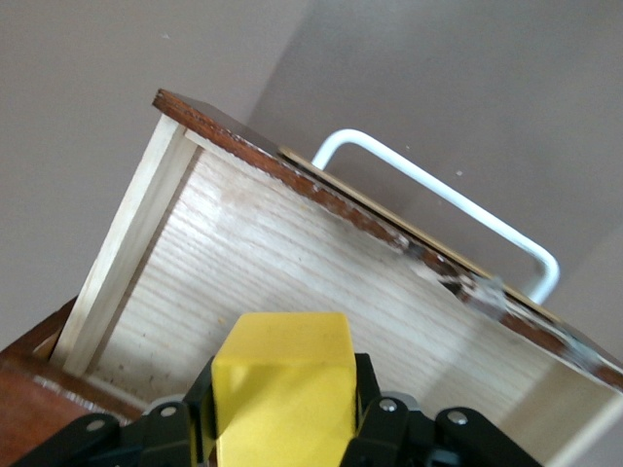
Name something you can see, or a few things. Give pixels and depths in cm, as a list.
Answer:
- yellow block (282, 389): 12.7 cm
- handle (444, 191): 21.8 cm

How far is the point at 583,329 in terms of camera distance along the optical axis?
39.6 centimetres

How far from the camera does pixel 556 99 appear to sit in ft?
1.076

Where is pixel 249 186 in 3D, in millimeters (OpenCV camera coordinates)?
(-43, -33, 254)

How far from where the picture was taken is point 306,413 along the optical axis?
0.421 ft

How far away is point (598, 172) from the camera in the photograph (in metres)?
0.346

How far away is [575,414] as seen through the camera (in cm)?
26.1

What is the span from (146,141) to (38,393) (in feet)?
0.771

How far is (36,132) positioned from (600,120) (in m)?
0.524

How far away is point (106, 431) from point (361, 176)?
296 mm

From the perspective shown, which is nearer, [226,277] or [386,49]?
[226,277]

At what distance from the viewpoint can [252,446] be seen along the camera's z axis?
0.430 feet

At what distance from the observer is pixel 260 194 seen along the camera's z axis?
0.839 ft

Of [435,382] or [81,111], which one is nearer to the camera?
[435,382]

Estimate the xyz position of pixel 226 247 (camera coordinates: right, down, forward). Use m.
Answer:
(-0.062, 0.009, 0.267)

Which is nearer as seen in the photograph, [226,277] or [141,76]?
[226,277]

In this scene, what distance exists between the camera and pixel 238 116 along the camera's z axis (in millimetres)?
347
